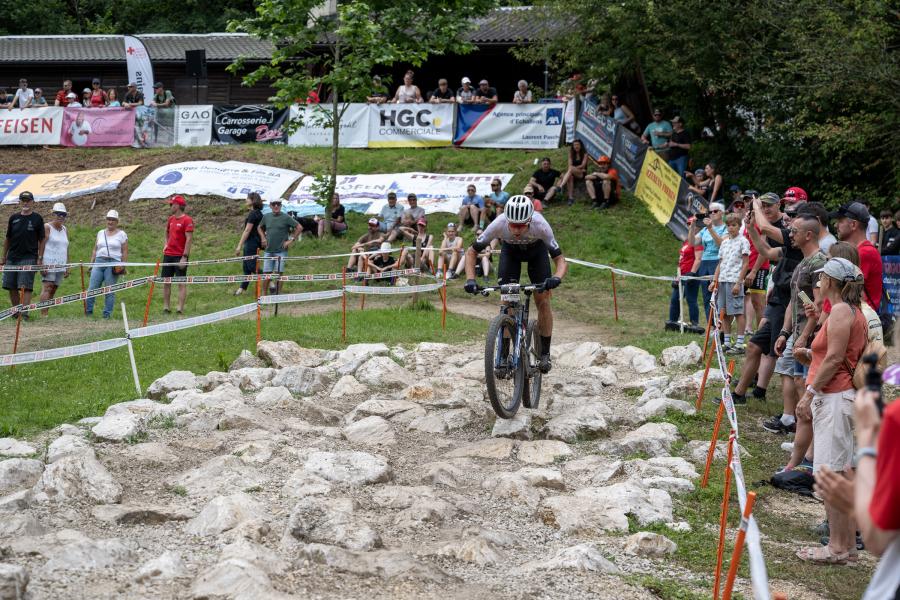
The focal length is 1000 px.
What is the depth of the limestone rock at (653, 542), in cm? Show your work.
Endpoints: (624, 542), (676, 547)
True size ≈ 32.7 cm
Size in pixels = √((676 − 624)² + (547 − 542)²) = 52 px
Depth = focal length × true size ÷ size in pixels = 1000 × 32.7 ÷ 52 = 628.8 cm
